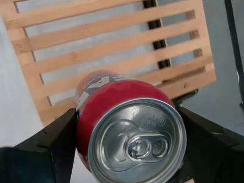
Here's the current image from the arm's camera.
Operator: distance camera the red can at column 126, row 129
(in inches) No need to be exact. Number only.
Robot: 3
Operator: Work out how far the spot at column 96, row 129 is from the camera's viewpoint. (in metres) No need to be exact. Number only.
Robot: 0.08
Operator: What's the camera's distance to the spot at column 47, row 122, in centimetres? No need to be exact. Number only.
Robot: 19
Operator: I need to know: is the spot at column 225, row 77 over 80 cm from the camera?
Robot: yes
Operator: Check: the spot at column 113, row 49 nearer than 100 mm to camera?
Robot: no
